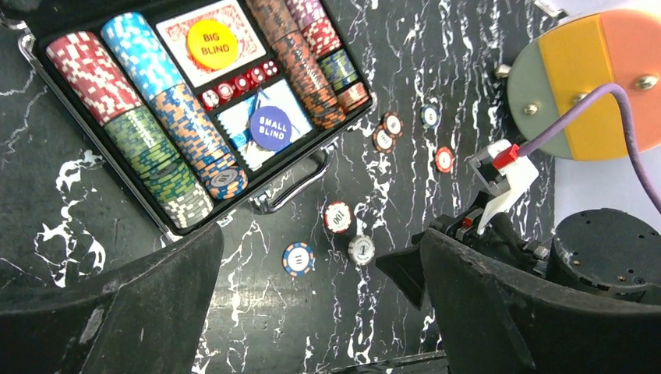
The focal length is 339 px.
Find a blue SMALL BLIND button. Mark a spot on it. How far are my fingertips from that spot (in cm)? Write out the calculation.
Where the fingertips would meet: pixel (318, 230), depth ≈ 14.9 cm
Blue SMALL BLIND button: pixel (270, 128), depth ≈ 35.3 cm
Ahead = object depth - fingertip depth = 35.3 - 14.9 = 20.4 cm
Right of the fingertips ≈ -5.4 cm
Down from the fingertips ≈ -8.2 cm
Straight-line distance = sqrt(ahead^2 + right^2 + down^2) = sqrt(20.4^2 + (-5.4)^2 + (-8.2)^2) = 22.6 cm
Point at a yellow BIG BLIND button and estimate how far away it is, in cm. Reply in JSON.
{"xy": [210, 43], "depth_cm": 32.8}
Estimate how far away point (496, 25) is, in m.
0.648
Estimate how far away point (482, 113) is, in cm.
60.9
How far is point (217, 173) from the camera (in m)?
0.338
